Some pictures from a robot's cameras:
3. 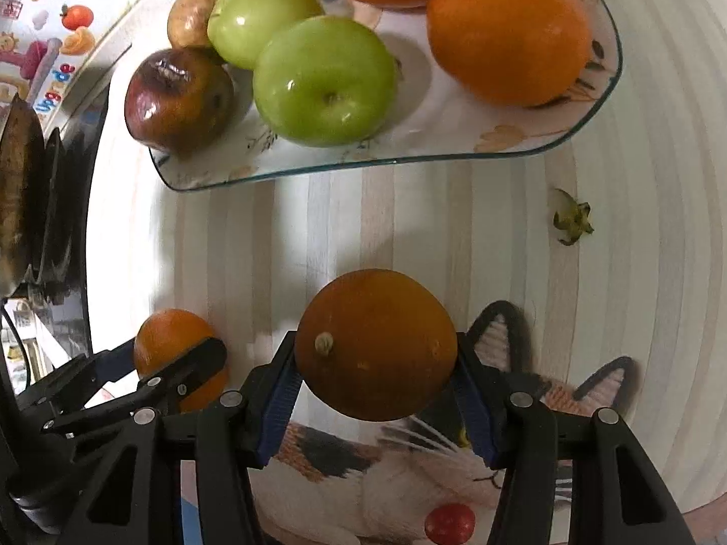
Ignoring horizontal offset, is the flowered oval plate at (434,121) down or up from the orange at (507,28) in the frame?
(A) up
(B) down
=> B
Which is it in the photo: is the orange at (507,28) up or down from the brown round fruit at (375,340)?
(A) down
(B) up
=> B
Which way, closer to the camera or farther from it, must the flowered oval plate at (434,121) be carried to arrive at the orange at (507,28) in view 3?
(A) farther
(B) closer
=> B
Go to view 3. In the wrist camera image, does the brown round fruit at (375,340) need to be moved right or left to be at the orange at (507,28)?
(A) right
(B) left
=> A
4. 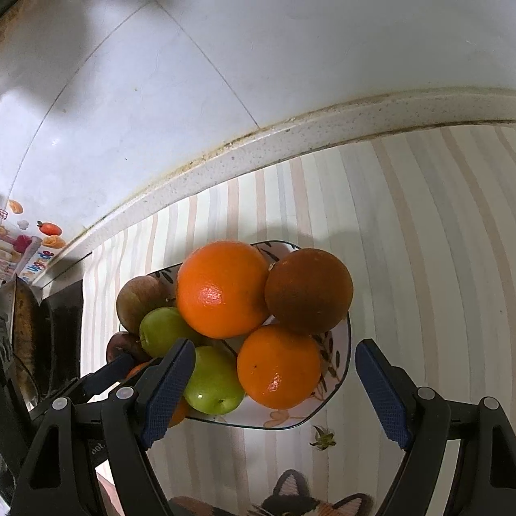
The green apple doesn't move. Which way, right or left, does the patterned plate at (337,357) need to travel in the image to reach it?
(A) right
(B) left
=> B
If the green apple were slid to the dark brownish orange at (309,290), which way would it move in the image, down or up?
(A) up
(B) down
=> A
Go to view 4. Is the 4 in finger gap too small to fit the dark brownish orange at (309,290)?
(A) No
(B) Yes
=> A
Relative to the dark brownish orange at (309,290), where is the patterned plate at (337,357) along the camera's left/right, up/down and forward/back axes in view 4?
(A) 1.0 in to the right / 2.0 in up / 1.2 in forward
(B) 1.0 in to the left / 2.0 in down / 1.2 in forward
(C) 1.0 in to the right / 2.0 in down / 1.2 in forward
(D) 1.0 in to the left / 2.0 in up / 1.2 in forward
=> C
